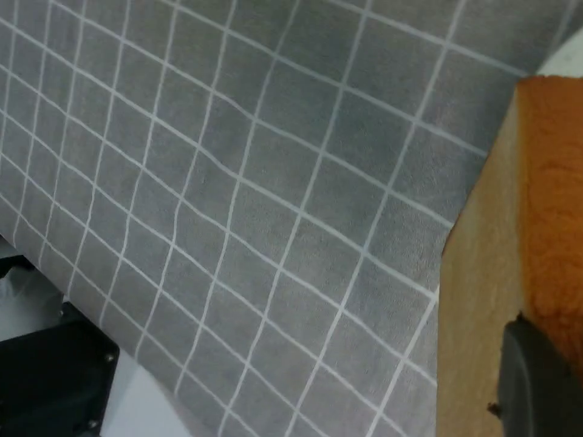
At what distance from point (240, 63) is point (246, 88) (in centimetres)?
1.8

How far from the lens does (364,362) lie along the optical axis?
1.053 ft

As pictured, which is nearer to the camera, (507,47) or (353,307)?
(507,47)

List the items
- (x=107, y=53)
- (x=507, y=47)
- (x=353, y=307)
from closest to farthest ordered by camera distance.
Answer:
(x=507, y=47), (x=353, y=307), (x=107, y=53)

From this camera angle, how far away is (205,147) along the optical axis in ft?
1.280

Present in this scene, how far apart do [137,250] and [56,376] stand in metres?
0.113

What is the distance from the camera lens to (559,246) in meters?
0.098

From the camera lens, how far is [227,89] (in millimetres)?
372

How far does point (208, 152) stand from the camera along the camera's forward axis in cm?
38.9

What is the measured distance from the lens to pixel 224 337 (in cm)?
39.8

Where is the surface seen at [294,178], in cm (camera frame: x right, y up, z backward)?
(0.2, 2.5, -34.2)

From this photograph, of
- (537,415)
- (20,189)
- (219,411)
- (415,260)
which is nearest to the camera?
(537,415)

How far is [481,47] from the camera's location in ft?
0.857

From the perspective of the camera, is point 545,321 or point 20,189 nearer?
point 545,321

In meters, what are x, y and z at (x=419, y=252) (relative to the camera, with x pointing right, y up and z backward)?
(0.069, -0.019, -0.292)

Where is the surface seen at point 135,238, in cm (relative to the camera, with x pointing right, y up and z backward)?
(-12.4, -1.6, -45.3)

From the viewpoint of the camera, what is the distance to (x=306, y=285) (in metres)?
0.344

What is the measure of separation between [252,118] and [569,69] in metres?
0.191

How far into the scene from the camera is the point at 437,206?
0.928 feet

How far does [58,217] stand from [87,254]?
0.052m

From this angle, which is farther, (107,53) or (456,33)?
(107,53)

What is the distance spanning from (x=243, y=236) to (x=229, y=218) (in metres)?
0.017
